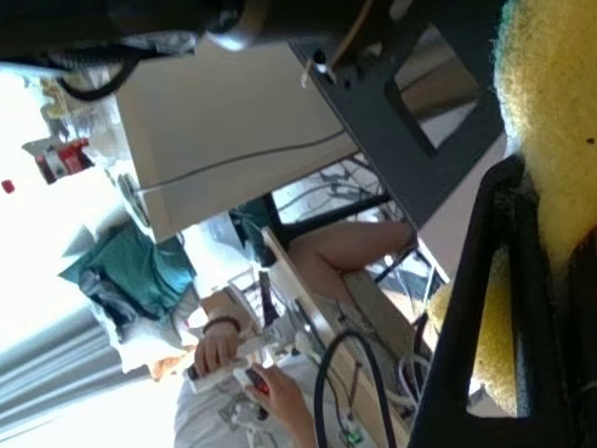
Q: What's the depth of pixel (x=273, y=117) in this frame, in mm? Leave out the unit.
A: 1738
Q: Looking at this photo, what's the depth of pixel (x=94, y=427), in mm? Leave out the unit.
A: 4713
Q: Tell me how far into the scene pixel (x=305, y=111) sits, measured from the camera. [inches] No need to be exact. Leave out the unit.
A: 70
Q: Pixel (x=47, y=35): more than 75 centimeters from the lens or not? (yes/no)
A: no
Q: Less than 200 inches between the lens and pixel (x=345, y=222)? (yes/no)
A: yes
